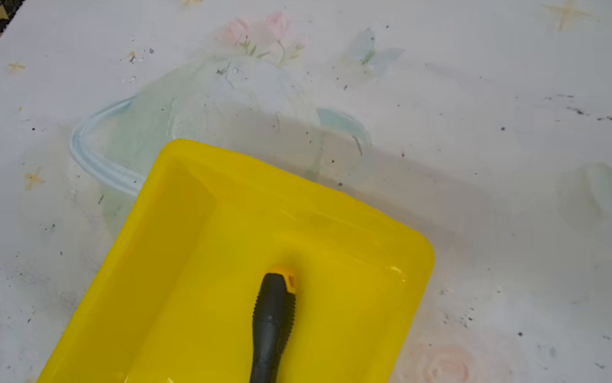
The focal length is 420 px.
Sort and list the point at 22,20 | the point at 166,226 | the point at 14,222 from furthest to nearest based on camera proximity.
the point at 22,20, the point at 14,222, the point at 166,226

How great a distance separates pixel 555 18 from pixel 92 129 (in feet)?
1.309

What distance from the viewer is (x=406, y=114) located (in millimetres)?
326

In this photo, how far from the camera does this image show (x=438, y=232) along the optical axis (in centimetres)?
28.6

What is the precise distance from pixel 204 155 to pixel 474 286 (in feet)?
0.626

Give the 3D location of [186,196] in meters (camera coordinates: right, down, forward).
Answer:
(-0.084, 0.005, 0.291)

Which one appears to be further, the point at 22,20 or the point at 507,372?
the point at 22,20

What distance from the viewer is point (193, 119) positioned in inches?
14.58

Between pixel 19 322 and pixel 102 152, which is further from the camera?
pixel 102 152

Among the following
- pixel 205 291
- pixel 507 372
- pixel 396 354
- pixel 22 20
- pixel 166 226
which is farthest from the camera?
pixel 22 20

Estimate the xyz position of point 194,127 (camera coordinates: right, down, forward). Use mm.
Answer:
(-98, -49, 367)

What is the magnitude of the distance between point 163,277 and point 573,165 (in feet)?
0.961

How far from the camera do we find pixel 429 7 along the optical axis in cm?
35.7

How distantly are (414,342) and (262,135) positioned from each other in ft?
0.624

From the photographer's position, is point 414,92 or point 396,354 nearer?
point 396,354

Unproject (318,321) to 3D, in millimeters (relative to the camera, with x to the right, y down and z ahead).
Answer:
(8, 84, 280)

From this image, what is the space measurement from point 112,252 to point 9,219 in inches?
7.70

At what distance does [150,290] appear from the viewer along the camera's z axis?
288mm

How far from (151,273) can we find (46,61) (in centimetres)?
28.4

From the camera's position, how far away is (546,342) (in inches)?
9.77

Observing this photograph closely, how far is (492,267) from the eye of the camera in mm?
271

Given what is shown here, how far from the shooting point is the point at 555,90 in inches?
12.07

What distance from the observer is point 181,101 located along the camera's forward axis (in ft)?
1.249
